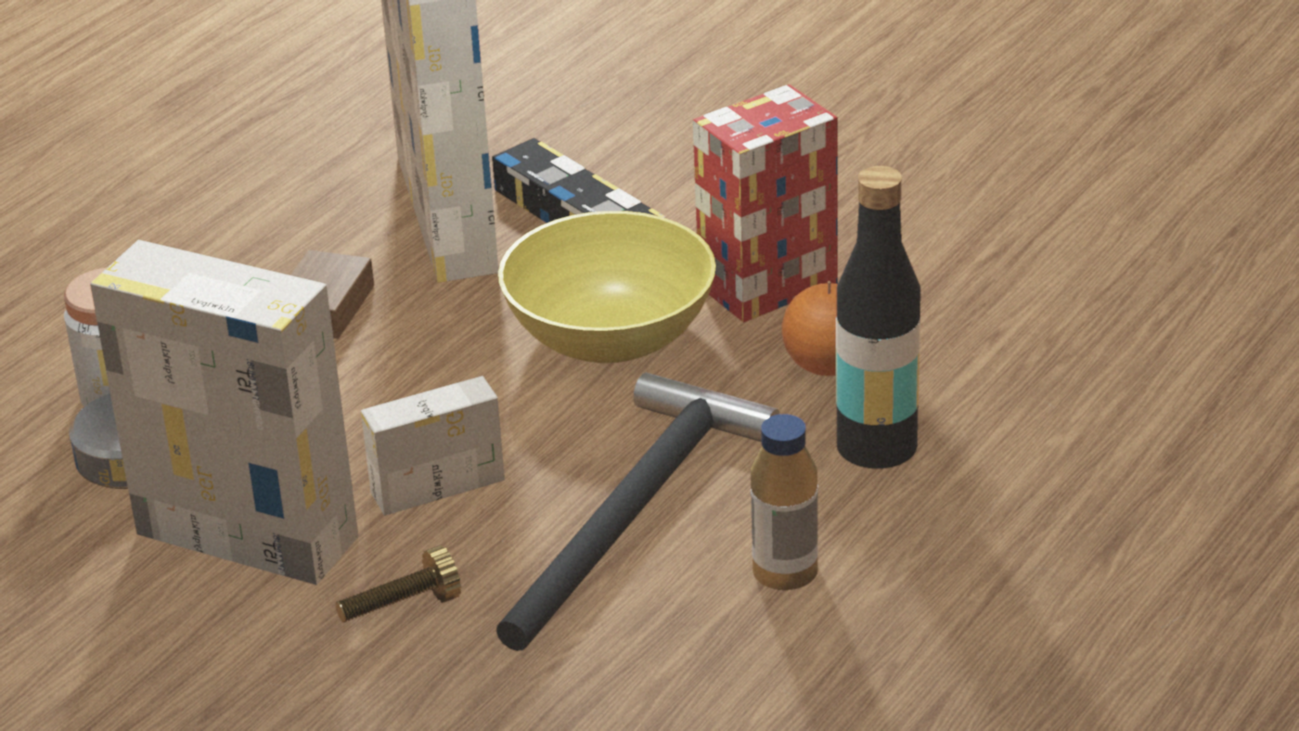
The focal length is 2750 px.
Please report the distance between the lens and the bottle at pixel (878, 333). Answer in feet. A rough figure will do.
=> 6 ft
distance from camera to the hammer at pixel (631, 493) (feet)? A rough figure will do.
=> 6 ft
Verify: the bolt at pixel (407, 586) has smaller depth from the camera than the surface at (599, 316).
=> yes
